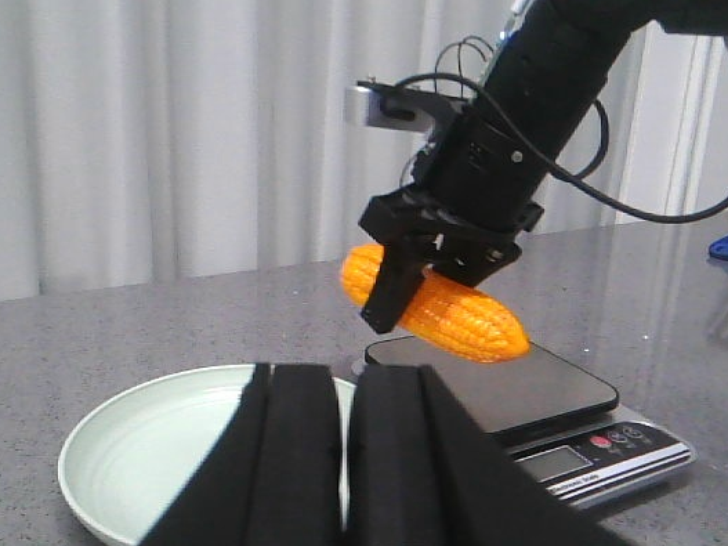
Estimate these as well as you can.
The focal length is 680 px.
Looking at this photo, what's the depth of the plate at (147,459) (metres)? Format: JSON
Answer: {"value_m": 0.418}
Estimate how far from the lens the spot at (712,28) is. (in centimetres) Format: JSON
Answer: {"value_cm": 33.8}
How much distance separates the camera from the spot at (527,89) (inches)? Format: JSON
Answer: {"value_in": 14.1}
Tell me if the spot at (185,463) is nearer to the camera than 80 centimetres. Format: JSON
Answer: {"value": true}
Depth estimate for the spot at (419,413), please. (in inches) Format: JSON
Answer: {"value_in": 4.0}
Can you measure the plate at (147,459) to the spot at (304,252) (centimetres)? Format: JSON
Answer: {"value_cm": 46.0}
